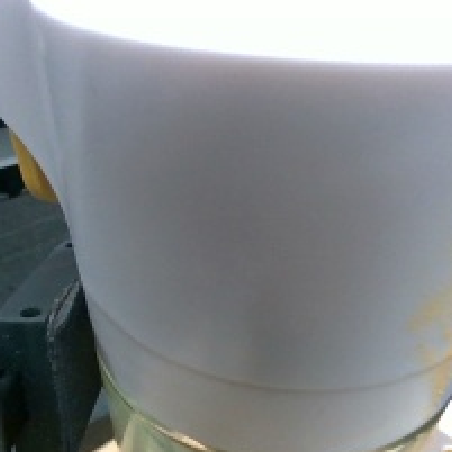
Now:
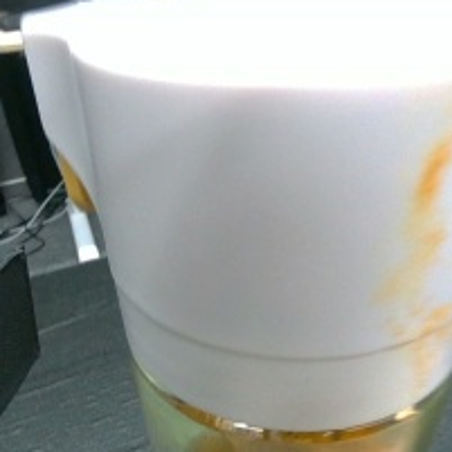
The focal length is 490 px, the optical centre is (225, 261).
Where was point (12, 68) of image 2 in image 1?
out of view
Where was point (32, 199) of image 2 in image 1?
out of view
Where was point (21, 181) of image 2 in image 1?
out of view
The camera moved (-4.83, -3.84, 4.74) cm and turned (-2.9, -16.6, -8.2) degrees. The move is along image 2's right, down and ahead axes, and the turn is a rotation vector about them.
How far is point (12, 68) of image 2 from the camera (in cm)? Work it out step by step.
Match in image 1: out of view, so can't triangulate
Depth by eye: about 159.0 cm
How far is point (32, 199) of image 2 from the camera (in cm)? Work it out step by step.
Match in image 1: out of view, so can't triangulate
Depth by eye: about 187.9 cm
